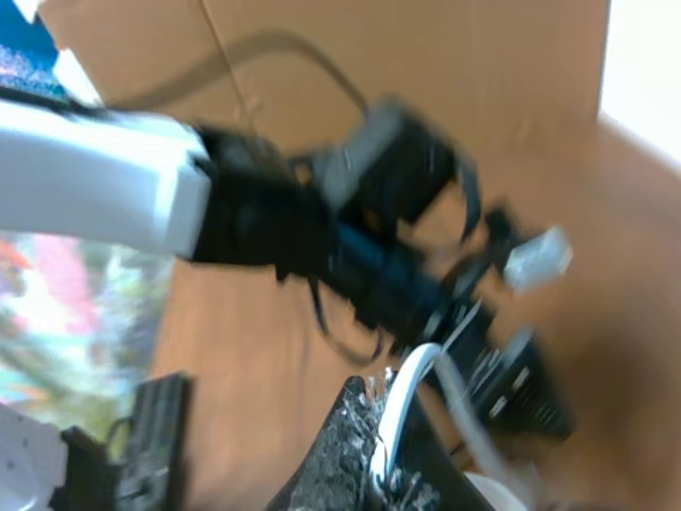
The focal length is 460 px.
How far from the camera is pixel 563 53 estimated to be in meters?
0.757

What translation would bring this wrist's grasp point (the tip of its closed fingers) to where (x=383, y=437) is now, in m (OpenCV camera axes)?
(0.002, -0.006, -0.022)

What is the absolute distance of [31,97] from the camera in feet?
0.653

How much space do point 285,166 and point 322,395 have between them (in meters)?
0.320

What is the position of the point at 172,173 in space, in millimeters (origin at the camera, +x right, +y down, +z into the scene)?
(-74, -36, 207)

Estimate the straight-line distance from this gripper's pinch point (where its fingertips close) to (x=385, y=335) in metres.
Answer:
0.215

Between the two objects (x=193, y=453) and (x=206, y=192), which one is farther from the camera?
(x=193, y=453)

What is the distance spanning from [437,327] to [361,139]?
5.00 inches

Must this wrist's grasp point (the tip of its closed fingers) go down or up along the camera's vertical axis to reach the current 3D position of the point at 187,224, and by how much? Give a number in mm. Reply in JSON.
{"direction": "up", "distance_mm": 49}

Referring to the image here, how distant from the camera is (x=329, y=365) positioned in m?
0.545

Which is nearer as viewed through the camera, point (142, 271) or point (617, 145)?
point (617, 145)

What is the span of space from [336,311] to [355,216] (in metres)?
0.343

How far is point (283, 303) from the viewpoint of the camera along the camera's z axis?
0.648 m

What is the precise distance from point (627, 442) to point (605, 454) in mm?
24

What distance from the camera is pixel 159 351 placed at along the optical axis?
2.108 feet

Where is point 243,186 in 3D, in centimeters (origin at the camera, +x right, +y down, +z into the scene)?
(-4.7, -3.4, 22.7)

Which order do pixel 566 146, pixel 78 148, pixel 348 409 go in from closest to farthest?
pixel 348 409, pixel 78 148, pixel 566 146

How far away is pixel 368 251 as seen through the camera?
0.285 m

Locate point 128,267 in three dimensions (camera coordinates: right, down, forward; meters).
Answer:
(-0.415, 0.024, 0.924)

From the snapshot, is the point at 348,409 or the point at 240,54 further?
the point at 240,54

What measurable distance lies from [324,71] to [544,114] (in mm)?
409

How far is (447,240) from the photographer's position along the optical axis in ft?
2.146

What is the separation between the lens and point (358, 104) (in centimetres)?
76.6

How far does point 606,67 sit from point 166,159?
82.2 centimetres

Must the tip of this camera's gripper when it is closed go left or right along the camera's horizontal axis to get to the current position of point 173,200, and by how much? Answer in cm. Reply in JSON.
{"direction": "left", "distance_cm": 8.0}

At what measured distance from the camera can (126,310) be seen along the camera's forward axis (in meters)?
0.988

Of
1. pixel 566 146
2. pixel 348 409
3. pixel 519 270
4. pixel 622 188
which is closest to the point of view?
pixel 348 409
